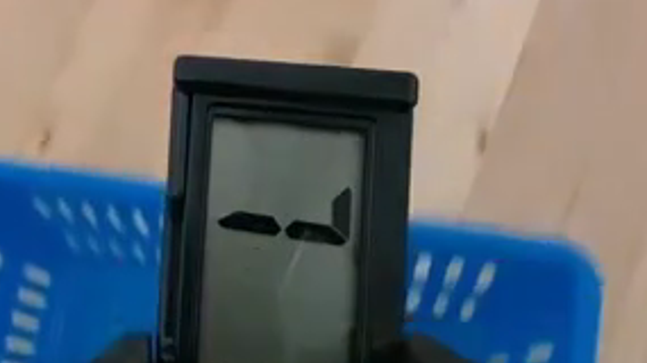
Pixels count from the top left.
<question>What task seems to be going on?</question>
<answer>Handling a small display device</answer>
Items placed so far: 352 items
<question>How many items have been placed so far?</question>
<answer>352 items</answer>
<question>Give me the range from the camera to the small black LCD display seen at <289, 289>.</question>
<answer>About 99 mm.</answer>
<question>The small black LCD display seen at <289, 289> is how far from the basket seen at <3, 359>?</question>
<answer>About 136 mm.</answer>
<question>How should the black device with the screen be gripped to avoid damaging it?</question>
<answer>Hold it gently by its frame and avoid pressing on the screen.</answer>
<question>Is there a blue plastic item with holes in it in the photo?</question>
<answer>Yes, there is a blue plastic item with holes in it.</answer>
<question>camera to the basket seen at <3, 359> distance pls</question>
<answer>About 197 mm.</answer>
